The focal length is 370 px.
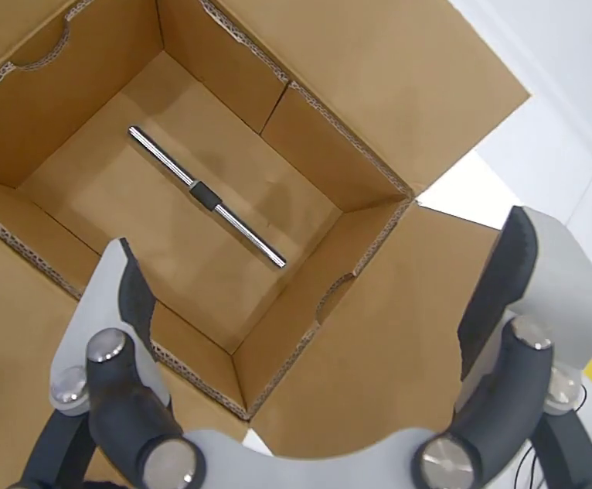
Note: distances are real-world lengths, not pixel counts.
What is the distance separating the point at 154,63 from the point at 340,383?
0.388m

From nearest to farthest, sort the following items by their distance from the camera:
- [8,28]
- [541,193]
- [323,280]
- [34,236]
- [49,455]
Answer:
[49,455]
[8,28]
[34,236]
[323,280]
[541,193]

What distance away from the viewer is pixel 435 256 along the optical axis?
281 mm

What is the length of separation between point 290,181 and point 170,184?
0.137 m

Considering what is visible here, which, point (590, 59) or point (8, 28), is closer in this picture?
point (8, 28)

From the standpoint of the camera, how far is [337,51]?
11.08 inches

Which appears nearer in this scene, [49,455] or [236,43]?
[49,455]

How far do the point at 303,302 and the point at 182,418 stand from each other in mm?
140

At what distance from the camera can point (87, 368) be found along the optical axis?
0.289 ft

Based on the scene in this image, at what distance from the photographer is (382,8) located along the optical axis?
26.1cm

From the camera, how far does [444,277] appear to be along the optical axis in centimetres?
26.5

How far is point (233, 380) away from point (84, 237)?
0.707ft

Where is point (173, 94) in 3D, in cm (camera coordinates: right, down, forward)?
(-14.6, -16.6, 42.2)

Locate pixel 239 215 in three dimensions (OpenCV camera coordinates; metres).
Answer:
(-0.071, -0.027, 0.441)

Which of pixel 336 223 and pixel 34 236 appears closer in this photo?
pixel 34 236

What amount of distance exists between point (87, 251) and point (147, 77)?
19.9cm

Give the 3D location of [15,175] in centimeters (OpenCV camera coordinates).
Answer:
(-27.6, -6.4, 37.0)

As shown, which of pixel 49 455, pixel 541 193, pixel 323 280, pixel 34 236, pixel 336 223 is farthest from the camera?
pixel 541 193

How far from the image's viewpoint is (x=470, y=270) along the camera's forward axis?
0.252m

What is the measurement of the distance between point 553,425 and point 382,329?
0.199 metres

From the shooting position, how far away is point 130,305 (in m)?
0.105

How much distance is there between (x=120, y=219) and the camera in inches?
16.28

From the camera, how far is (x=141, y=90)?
41.5 centimetres
